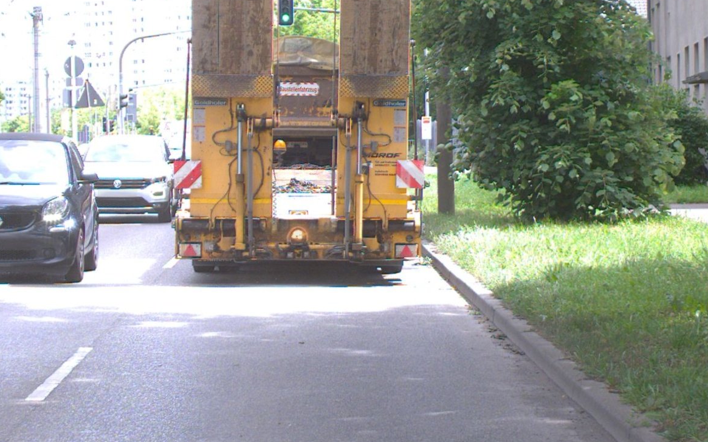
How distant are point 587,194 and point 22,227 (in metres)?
10.7

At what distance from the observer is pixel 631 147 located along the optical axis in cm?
2943

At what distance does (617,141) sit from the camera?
29.7 meters

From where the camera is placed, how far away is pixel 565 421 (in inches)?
450

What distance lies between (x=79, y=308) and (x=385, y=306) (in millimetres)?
2726

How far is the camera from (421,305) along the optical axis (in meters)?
19.1

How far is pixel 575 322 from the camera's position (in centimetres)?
1527

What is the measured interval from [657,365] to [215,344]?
4.30m

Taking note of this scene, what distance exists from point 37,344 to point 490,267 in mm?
7306

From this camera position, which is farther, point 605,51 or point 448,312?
point 605,51

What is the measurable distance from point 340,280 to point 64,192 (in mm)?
3040

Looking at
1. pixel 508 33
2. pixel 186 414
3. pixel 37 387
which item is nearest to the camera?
pixel 186 414

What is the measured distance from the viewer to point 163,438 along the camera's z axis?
1084 centimetres

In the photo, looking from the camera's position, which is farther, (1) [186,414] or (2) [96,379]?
(2) [96,379]

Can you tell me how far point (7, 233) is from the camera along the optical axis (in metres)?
21.6

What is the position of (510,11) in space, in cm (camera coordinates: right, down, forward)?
(214, -285, 2852)

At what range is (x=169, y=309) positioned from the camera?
18.2 m

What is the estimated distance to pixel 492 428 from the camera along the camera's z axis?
36.8 feet

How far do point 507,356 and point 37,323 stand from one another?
4.28 metres

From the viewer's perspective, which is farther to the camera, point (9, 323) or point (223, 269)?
point (223, 269)

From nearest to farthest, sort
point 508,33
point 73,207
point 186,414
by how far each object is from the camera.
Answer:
point 186,414 → point 73,207 → point 508,33

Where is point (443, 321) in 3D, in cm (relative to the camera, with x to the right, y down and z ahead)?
(74, 83, 1734)

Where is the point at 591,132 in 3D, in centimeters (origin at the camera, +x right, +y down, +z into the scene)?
(335, -124, 2942)
